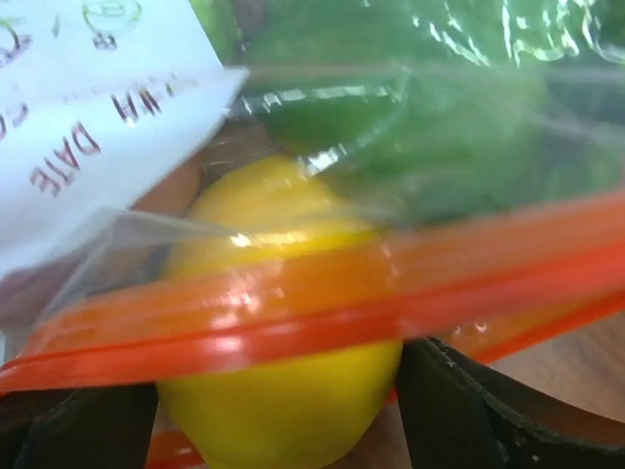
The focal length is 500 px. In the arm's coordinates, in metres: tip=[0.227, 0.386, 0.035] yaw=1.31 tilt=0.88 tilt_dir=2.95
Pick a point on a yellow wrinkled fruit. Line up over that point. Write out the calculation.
Yellow wrinkled fruit: at (287, 416)
Going straight down, the gripper lands at: (277, 331)
Offset right in the image ≈ 0.006 m
Offset up in the image ≈ -0.015 m
Image right, in the arm's axes = (cos(yaw), sin(yaw)) = (cos(1.31), sin(1.31)) = (0.258, 0.966)
Image up, in the arm's axes = (-sin(yaw), cos(yaw)) = (-0.966, 0.258)
Move = offset right × image right + offset up × image up = 0.006 × (0.258, 0.966) + (-0.015) × (-0.966, 0.258) = (0.016, 0.002) m
Target = tip + move = (0.227, 0.386) + (0.016, 0.002) = (0.243, 0.388) m
Distance to move = √(0.016² + 0.002²) = 0.016 m
Lined up to begin with (within 0.02 m)? 0.016 < 0.02, so yes
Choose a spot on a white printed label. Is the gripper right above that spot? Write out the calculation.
White printed label: at (50, 107)
Going straight down, the gripper lands at: (277, 331)
Offset right in the image ≈ -0.032 m
Offset up in the image ≈ 0.045 m
Image right, in the arm's axes = (cos(yaw), sin(yaw)) = (cos(1.31), sin(1.31)) = (0.258, 0.966)
Image up, in the arm's axes = (-sin(yaw), cos(yaw)) = (-0.966, 0.258)
Move = offset right × image right + offset up × image up = -0.032 × (0.258, 0.966) + 0.045 × (-0.966, 0.258) = (-0.052, -0.019) m
Target = tip + move = (0.227, 0.386) + (-0.052, -0.019) = (0.175, 0.367) m
Distance to move = √((-0.052)² + (-0.019)²) = 0.055 m
Lined up (within 0.02 m)? 0.055 ≥ 0.02, so no
